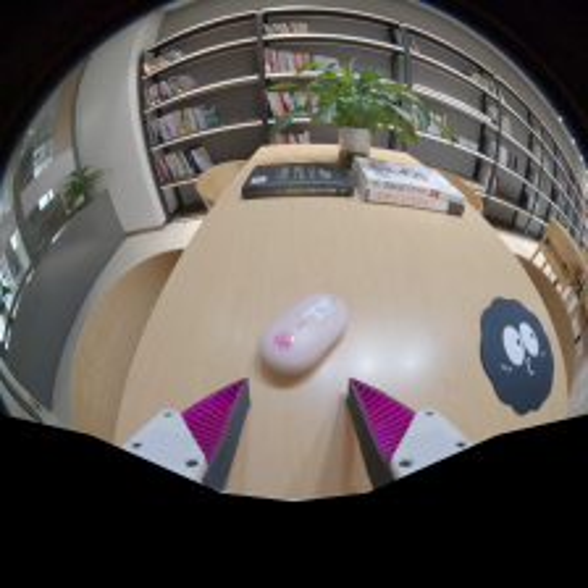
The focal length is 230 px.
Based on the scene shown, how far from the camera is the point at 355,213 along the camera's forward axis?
0.41m

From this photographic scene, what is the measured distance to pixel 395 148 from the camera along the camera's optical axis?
1629 mm

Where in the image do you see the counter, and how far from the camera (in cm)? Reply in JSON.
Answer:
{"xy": [237, 263], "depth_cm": 32.5}

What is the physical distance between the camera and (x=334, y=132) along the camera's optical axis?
1.61m

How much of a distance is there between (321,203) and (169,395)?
1.388ft

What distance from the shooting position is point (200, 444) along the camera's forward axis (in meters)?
0.07

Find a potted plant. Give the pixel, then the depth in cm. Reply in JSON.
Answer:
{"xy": [360, 106], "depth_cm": 37.9}

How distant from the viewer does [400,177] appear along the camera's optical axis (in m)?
0.44

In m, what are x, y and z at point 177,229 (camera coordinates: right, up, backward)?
(-1.132, 0.614, -1.952)

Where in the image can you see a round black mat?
(518, 353)

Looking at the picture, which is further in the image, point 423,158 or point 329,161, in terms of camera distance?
point 423,158

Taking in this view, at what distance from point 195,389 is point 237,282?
0.496 ft

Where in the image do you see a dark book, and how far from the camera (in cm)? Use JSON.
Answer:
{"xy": [297, 179], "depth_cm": 46.4}

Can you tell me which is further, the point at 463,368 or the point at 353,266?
the point at 353,266

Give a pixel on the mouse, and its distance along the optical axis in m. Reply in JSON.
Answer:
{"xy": [305, 329], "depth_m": 0.208}

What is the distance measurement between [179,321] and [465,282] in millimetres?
413

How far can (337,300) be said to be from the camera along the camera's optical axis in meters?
0.24

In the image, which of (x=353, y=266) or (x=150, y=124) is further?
(x=150, y=124)

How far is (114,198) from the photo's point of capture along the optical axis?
164.1cm

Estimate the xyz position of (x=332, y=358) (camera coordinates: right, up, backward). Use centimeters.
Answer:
(3.8, -6.5, -22.2)

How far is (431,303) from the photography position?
0.852ft

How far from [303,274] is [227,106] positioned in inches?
81.56
